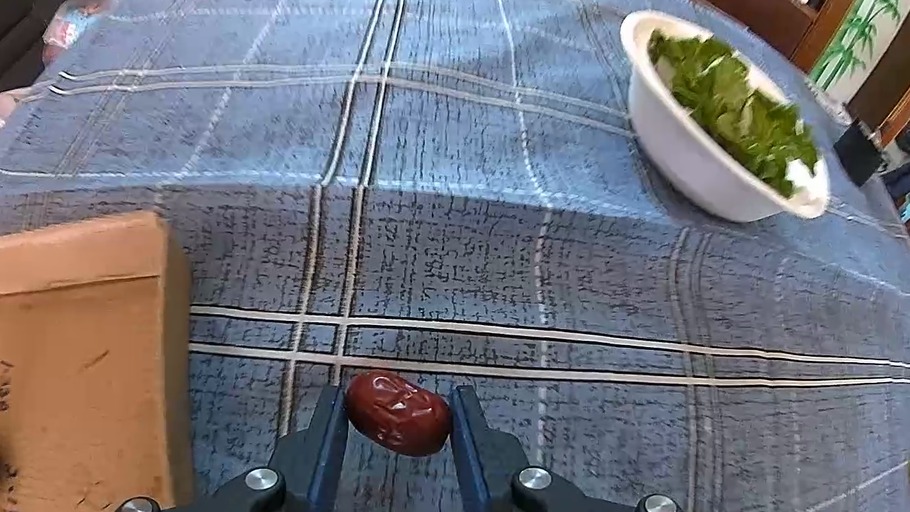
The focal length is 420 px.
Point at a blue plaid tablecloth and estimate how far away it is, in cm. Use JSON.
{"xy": [486, 149], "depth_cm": 18.6}
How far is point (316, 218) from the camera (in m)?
0.156
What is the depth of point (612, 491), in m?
0.124
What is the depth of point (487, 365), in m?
0.143
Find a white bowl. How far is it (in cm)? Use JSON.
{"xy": [692, 167], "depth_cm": 15.5}
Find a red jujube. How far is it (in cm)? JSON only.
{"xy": [395, 412], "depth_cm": 11.2}
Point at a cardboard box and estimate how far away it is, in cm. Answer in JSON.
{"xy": [171, 318], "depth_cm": 11.6}
